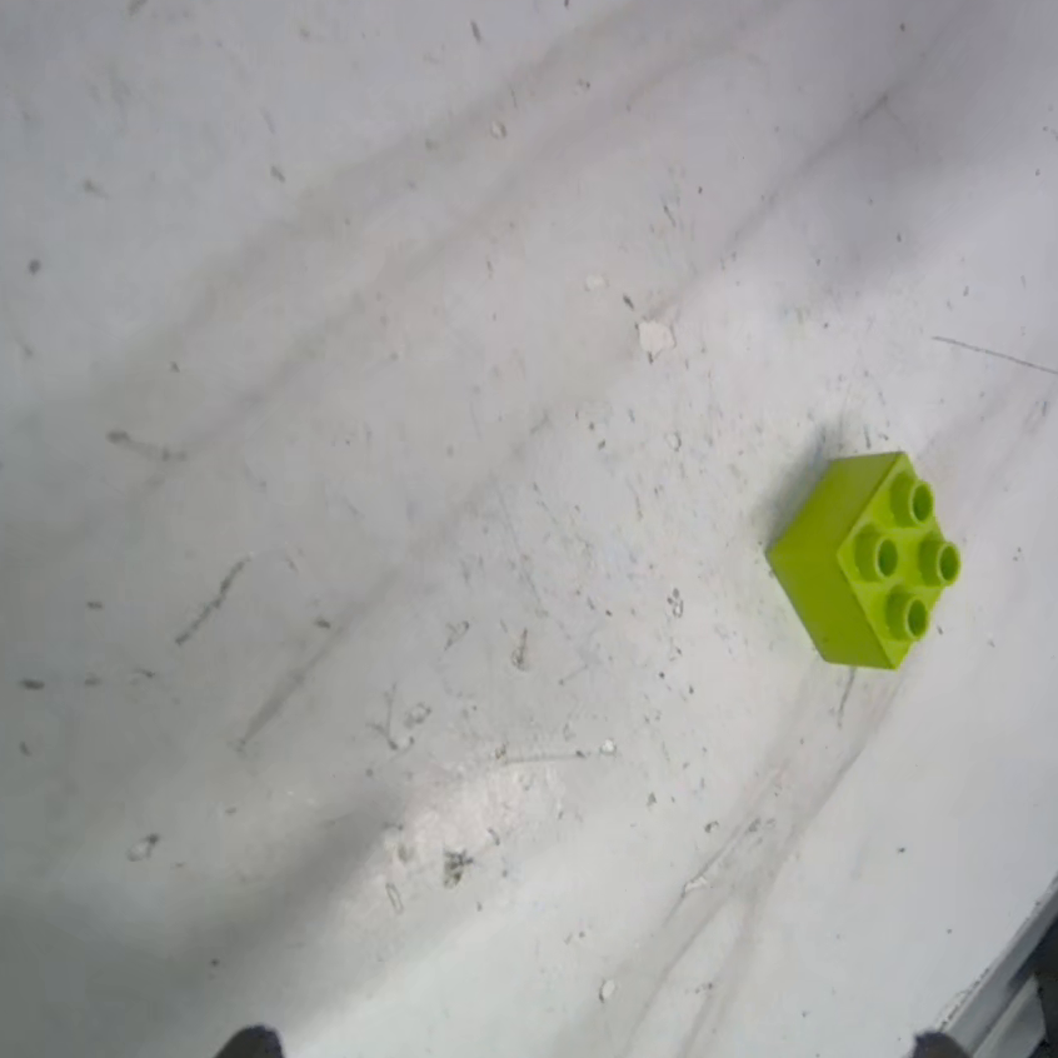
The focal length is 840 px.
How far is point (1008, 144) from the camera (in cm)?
23.4
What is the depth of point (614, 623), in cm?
15.5
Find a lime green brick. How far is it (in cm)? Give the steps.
Location: (869, 563)
Edges: (820, 477), (916, 642)
Span in the image = √((916 − 820)² + (642 − 477)²) = 191 px
Real span ≈ 3.9 cm
Depth = focal length × real span ÷ span in the image = 840 × 3.9 ÷ 191 = 17.2 cm
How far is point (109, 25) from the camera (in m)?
0.103
